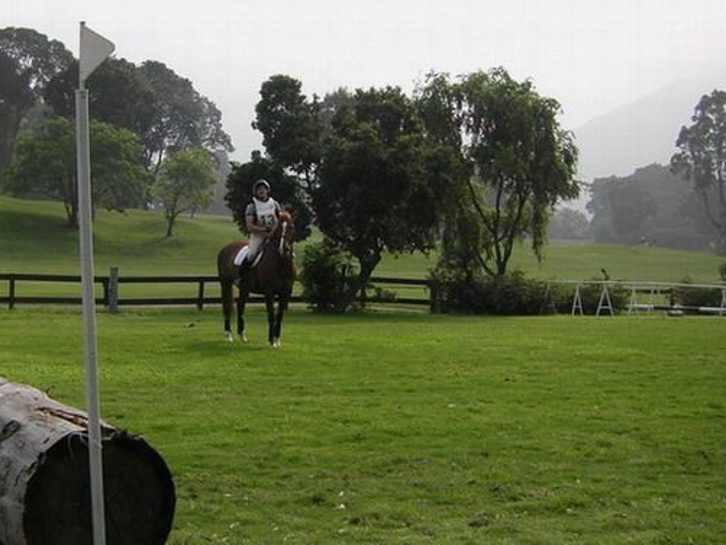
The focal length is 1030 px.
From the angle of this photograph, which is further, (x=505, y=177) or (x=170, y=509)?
(x=505, y=177)

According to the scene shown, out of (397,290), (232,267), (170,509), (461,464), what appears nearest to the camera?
(170,509)

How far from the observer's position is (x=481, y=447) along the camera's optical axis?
32.3 ft

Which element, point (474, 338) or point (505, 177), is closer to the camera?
point (474, 338)

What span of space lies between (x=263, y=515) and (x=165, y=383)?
21.8 feet

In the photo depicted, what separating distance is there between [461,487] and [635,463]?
195 centimetres

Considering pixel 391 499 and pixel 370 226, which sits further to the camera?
pixel 370 226

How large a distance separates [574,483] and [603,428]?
2.64 m

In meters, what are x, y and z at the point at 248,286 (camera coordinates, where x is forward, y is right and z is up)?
(20.04, -2.23, -0.27)

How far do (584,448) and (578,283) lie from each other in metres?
25.9

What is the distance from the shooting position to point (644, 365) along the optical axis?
16775 mm

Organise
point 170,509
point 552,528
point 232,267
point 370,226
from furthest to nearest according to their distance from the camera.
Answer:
point 370,226 > point 232,267 > point 552,528 > point 170,509

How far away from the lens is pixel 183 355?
17.2 metres

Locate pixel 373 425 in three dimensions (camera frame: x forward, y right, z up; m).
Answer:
(10.84, 0.11, -1.62)

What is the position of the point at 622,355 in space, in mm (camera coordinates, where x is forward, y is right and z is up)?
(18323, 4627, -1487)

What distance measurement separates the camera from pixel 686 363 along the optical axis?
17229 millimetres

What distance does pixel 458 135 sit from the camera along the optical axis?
39.6m

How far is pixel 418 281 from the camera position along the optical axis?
3460 cm

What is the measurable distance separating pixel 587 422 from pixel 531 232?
96.6ft

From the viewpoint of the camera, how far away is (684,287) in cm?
3986

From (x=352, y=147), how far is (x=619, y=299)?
35.6ft

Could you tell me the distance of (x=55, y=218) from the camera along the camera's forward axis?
241 ft

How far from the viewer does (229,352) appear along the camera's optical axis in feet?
58.3
